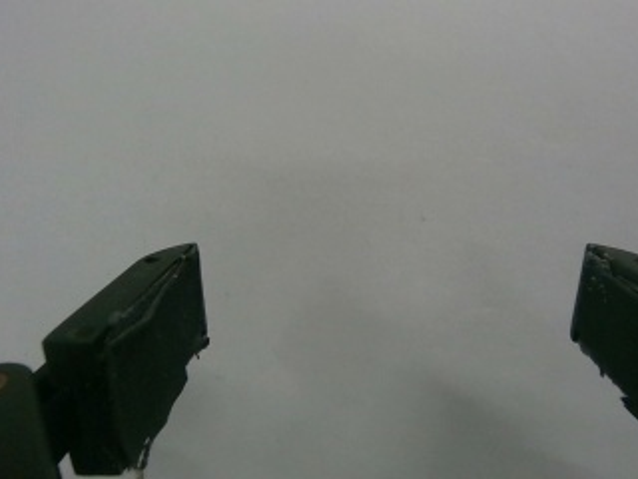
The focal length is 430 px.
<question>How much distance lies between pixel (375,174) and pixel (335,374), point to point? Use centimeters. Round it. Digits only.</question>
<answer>8</answer>
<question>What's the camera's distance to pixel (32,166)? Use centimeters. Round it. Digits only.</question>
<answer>17</answer>
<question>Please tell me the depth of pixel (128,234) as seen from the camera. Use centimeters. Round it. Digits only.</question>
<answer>15</answer>
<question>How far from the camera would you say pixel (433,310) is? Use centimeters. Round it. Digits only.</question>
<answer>14</answer>
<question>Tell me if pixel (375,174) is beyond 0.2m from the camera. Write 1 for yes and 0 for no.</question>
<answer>0</answer>
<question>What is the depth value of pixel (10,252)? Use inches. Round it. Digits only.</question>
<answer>6</answer>
